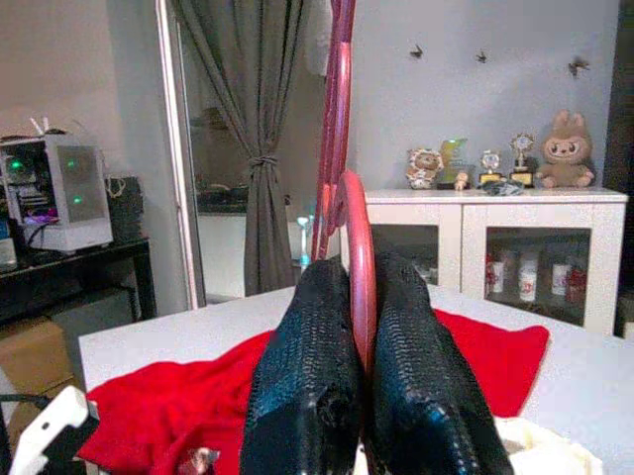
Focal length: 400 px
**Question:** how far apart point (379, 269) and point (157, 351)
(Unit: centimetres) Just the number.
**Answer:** 65.1

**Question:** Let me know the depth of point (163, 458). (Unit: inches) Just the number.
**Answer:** 14.8

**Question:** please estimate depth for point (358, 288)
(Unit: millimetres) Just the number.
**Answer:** 74

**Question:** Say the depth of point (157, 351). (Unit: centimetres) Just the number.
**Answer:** 64.8

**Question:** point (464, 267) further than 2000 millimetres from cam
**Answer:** no

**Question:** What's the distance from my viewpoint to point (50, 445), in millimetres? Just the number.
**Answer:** 294

